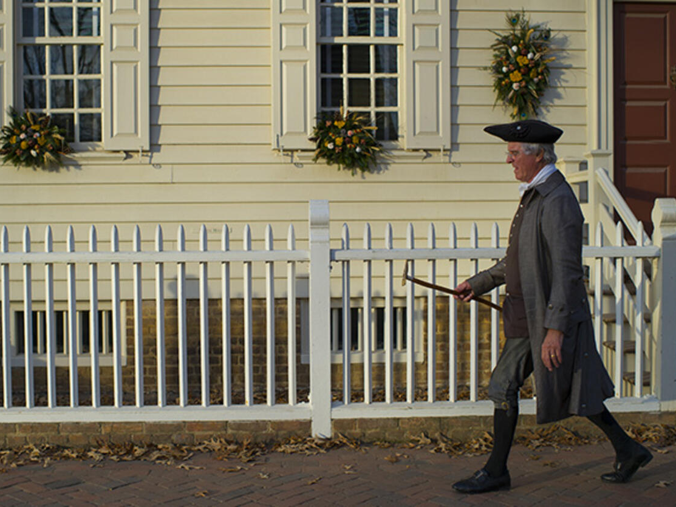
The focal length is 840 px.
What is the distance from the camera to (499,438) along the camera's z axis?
4.44 metres

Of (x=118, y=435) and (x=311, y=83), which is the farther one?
(x=311, y=83)

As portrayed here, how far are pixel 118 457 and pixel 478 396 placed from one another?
2819mm

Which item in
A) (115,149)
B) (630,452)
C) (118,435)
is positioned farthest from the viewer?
(115,149)

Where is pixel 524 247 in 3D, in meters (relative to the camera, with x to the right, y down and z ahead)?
(0.95, -0.03, 4.31)

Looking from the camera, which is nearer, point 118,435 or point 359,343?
point 118,435

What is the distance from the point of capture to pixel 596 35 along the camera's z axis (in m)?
7.71

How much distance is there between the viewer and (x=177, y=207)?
298 inches

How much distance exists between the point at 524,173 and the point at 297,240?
3.63 meters

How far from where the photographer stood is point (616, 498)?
173 inches

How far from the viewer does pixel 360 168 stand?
299 inches

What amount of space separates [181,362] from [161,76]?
3142mm

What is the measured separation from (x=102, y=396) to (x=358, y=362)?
226 centimetres

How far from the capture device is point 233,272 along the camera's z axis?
7.56 m

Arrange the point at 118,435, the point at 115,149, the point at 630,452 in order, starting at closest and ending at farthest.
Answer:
the point at 630,452 < the point at 118,435 < the point at 115,149

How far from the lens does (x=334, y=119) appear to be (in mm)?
7520

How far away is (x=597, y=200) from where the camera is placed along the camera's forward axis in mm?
7096

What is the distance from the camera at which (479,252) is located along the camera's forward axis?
5.39 meters

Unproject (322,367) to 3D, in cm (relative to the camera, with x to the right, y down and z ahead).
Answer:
(-10, 73, 537)

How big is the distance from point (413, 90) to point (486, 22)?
3.12ft

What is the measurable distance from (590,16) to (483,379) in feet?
11.4

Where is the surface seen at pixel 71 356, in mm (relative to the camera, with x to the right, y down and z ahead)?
(-1749, 673, 5458)

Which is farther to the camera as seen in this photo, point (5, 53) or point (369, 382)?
point (5, 53)
